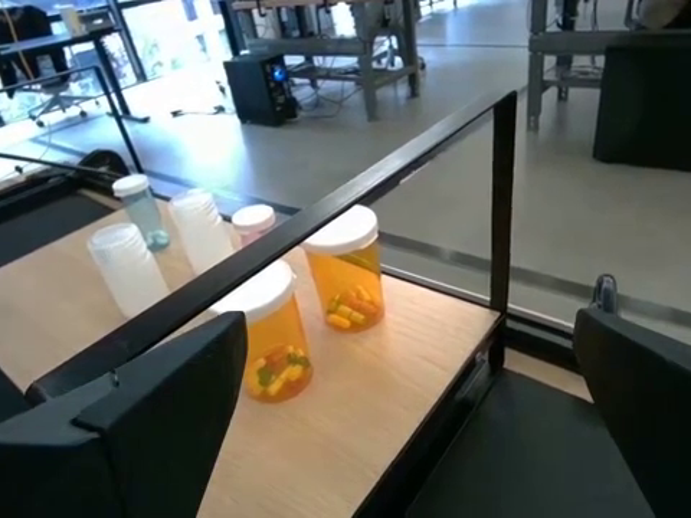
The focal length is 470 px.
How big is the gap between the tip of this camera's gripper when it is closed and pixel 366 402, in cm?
14.7

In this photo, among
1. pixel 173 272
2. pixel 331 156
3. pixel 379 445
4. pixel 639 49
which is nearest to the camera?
pixel 379 445

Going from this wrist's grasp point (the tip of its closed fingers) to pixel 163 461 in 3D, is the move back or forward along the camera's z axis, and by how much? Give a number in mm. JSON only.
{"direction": "back", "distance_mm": 34}

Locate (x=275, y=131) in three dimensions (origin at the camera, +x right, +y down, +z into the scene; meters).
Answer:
(-0.508, -0.940, 3.486)

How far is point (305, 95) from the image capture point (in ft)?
13.244

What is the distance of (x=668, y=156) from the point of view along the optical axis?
229.7 cm

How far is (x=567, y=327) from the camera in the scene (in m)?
0.307

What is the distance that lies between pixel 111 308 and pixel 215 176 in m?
2.733

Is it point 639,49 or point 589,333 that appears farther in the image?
point 639,49

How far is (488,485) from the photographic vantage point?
236mm

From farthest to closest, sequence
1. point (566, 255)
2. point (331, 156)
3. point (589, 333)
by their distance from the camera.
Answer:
point (331, 156), point (566, 255), point (589, 333)

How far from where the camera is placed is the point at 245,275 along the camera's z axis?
15.2cm

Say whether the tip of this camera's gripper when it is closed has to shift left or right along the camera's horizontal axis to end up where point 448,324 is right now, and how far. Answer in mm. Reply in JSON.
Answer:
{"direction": "right", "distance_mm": 45}

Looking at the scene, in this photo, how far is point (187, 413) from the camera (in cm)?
8.1

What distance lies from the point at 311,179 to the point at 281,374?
253.1cm

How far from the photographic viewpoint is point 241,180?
2853 mm

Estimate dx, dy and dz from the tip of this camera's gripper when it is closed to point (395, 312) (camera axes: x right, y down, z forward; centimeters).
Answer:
(1.4, 1.5, 18.7)

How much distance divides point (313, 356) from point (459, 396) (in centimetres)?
9.0

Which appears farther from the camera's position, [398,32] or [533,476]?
[398,32]

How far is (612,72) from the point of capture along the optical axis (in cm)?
230.2

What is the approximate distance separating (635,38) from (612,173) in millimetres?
690

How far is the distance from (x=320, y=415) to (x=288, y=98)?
12.243 feet

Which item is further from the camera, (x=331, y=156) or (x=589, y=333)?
(x=331, y=156)

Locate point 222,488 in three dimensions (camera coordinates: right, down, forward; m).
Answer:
(-0.057, 0.106, 0.219)

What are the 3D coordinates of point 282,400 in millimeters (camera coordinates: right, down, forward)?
(-33, 77, 254)

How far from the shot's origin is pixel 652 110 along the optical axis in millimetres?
2259

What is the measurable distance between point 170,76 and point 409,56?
2.156m
